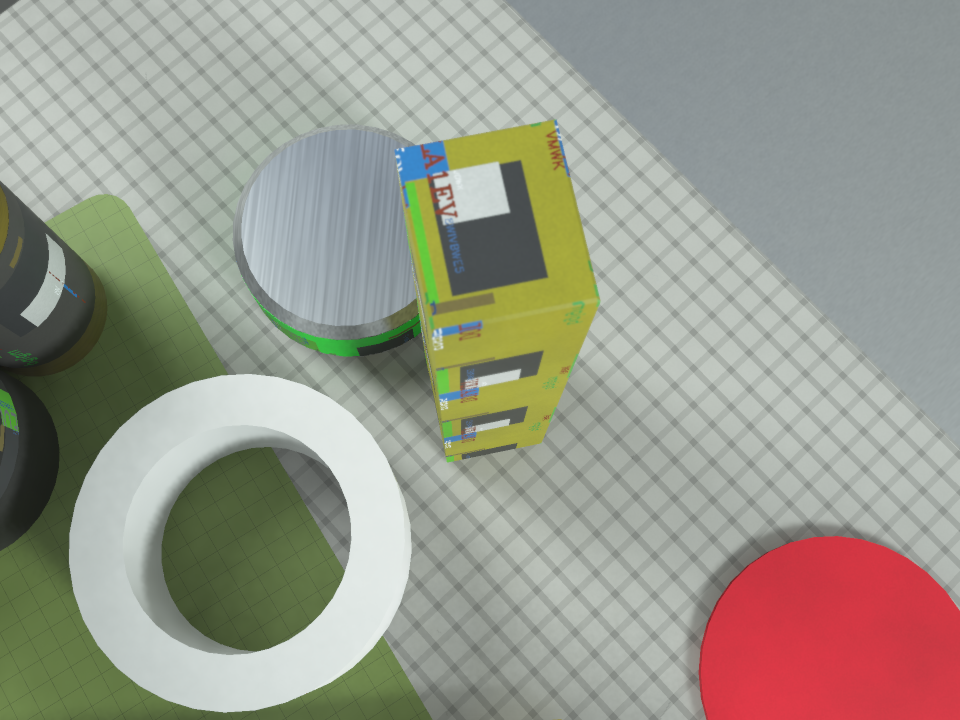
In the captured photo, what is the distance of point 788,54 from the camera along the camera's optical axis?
1.46 m

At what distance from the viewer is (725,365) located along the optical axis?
0.43 m

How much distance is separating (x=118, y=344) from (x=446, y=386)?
196 mm

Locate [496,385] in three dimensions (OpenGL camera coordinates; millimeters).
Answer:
(5, -7, -303)

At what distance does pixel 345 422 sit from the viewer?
1.244 ft

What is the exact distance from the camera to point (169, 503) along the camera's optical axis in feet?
1.36

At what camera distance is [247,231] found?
1.341 ft

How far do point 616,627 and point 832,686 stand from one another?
0.08m

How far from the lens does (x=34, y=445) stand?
15.70 inches

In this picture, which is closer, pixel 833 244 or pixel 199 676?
pixel 199 676

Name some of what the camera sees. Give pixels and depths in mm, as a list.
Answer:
- can (330, 241): 408 mm
- box (497, 281): 239 mm

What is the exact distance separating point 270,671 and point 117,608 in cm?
5.5

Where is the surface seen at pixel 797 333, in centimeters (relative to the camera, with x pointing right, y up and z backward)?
(12.6, 1.0, -43.9)

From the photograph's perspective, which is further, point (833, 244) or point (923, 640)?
point (833, 244)

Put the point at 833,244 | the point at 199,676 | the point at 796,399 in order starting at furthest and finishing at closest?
the point at 833,244 > the point at 796,399 > the point at 199,676

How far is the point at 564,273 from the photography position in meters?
0.24

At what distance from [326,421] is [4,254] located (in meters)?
0.12

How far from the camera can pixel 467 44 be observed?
18.36 inches
